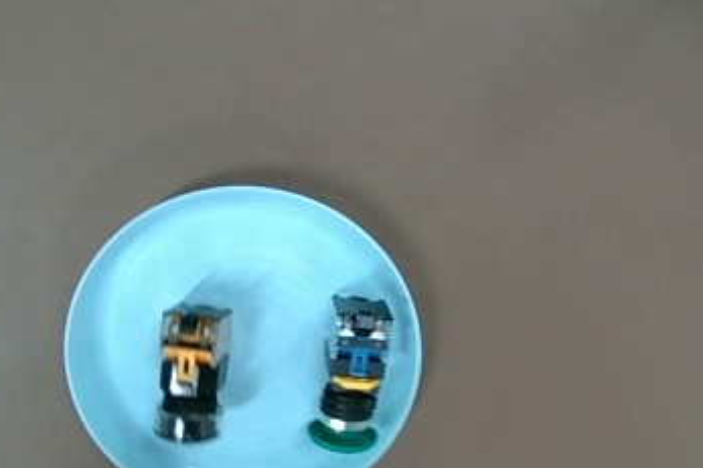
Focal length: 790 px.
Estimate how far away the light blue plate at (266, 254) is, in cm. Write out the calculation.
Physical span ≈ 18.5 cm
Edges: (65, 350), (420, 350)
Apparent span = 420 - 65 = 355 px
Distance from the camera = focal length * physical span / apparent span = 790 * 18.5 / 355 = 41.2 cm
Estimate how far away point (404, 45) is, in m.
0.399
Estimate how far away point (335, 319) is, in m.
0.403
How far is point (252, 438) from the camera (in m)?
0.444
